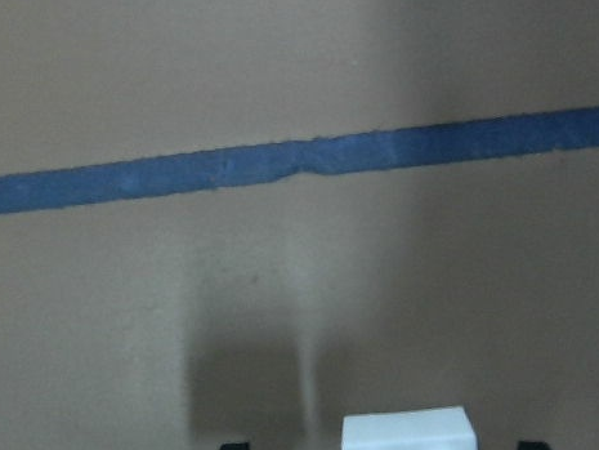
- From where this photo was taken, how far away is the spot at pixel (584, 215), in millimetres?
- 156 millimetres
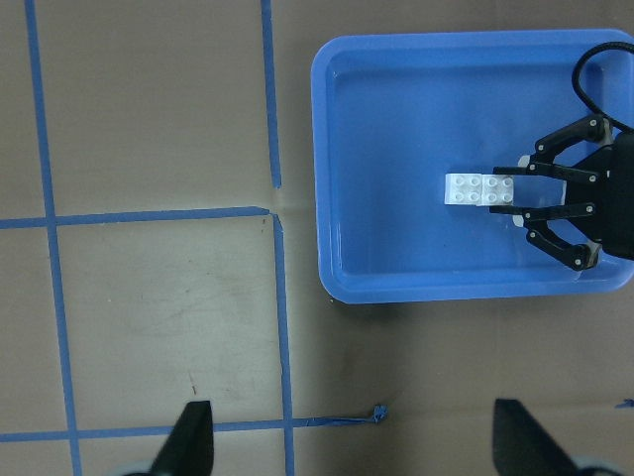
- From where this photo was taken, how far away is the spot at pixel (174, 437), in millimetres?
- 120 millimetres
